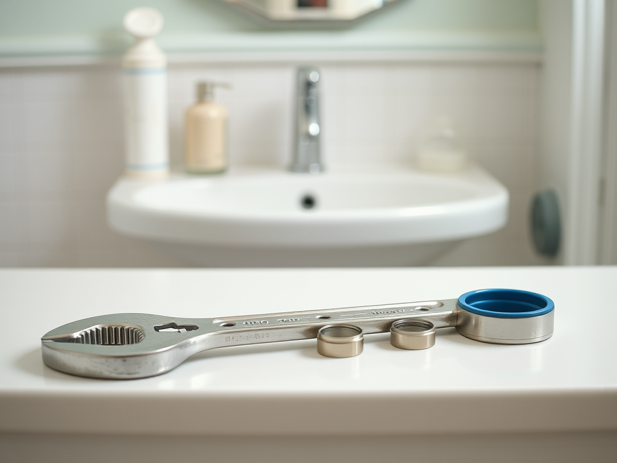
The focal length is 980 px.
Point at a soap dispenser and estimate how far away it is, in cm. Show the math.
Location: (146, 97)
Endpoints: (143, 8), (147, 177)
Size in pixels = sqrt((147 - 143)**2 + (177 - 8)**2) = 169 px
Actual size ~ 22.8 cm
Depth = focal length * actual size / size in pixels = 980 * 22.8 / 169 = 132.2 cm
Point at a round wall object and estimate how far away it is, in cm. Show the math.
Location: (546, 223)
Endpoints: (544, 190), (546, 255)
Size in pixels = sqrt((546 - 544)**2 + (255 - 190)**2) = 65 px
Actual size ~ 9.1 cm
Depth = focal length * actual size / size in pixels = 980 * 9.1 / 65 = 137.2 cm
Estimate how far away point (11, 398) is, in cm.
56.0
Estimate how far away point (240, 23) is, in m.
1.447
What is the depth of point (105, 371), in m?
0.565
